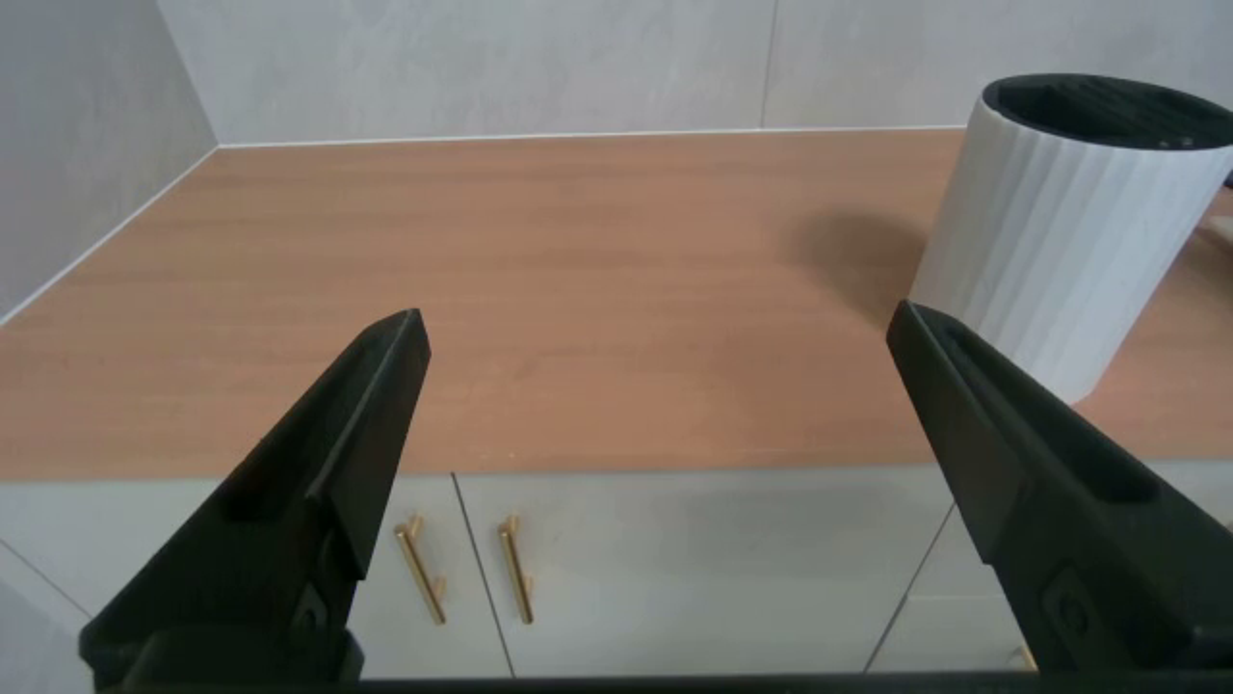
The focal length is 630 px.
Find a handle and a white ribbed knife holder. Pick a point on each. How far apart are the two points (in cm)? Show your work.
Handle: pixel (409, 531), depth ≈ 49.9 cm
White ribbed knife holder: pixel (1075, 203), depth ≈ 37.5 cm
Offset in the image plane ≈ 49.9 cm
Depth offset = 49.9 - 37.5 = 12.4 cm
Total distance = sqrt(offset in the image plane^2 + depth offset^2) = sqrt(49.9^2 + 12.4^2) = 51.4 cm
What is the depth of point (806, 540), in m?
0.537
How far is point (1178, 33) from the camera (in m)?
0.839
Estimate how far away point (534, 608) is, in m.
0.611
